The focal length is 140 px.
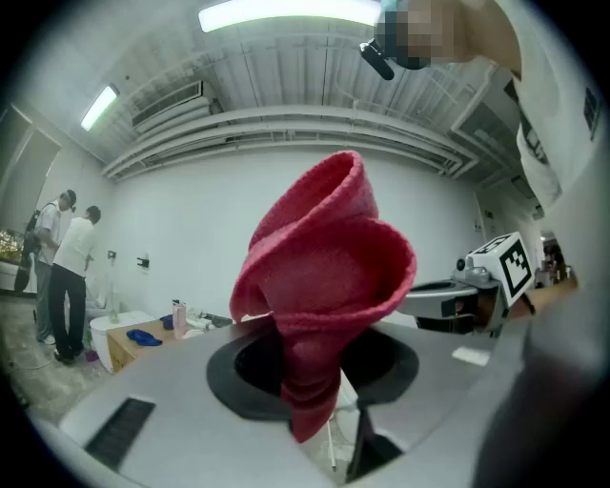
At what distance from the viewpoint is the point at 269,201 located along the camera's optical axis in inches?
54.37

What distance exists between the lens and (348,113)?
1024 millimetres

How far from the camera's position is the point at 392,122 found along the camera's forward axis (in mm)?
1021

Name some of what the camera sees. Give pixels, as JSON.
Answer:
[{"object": "cloth", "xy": [324, 286]}]

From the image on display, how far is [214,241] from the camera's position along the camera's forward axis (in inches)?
51.18

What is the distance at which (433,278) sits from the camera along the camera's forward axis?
118.7 centimetres

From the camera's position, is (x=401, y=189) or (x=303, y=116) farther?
(x=401, y=189)

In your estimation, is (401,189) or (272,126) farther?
(401,189)

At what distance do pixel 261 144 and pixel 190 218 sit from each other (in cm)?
116.8

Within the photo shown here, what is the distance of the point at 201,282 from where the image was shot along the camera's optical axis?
121.2 cm

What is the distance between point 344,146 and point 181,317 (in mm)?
2261

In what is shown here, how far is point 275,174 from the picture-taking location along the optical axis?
144.8 cm

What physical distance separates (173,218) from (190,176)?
594 millimetres

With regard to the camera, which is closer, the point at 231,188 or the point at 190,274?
the point at 190,274

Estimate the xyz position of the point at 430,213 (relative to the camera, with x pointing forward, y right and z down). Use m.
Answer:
(1.345, 1.430, -0.342)

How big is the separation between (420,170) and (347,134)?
1.069m

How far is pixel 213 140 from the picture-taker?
4.578 feet

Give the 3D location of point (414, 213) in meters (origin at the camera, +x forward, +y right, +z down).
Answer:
(1.341, 1.172, -0.313)
